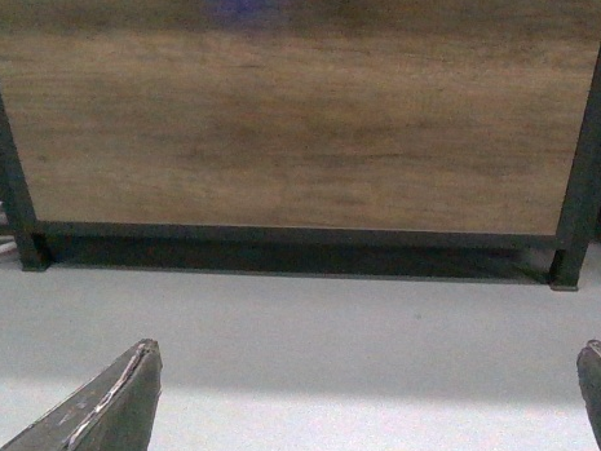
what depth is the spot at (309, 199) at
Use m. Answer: 0.904
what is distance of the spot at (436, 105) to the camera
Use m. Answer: 0.801
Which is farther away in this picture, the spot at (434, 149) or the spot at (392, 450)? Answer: spot at (434, 149)
